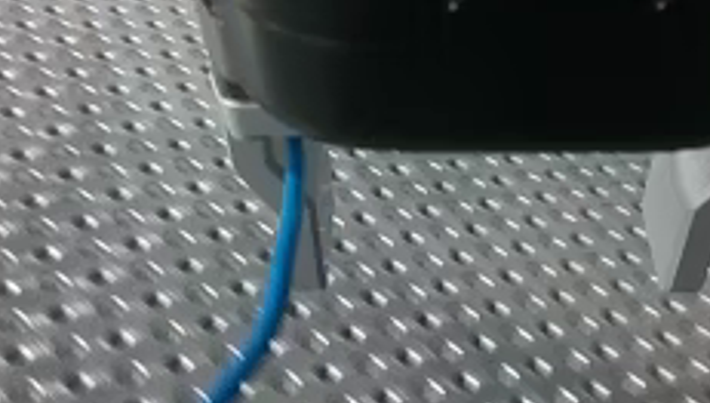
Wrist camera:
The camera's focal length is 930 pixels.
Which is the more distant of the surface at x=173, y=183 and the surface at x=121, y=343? the surface at x=173, y=183
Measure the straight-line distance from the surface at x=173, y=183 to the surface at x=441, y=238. 4.1 inches or so.
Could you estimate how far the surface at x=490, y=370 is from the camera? About 12.0 inches.
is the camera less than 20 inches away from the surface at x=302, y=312 yes
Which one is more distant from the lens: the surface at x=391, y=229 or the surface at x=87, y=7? The surface at x=87, y=7 is further away.
